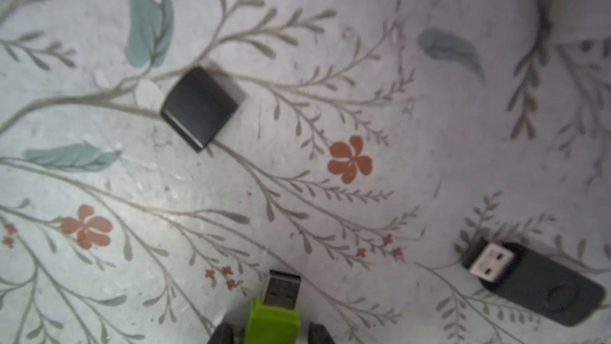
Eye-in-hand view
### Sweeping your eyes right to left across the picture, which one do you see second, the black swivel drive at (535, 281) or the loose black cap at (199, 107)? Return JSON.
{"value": "the loose black cap"}

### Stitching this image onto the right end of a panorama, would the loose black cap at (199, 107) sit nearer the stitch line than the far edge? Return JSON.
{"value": "yes"}

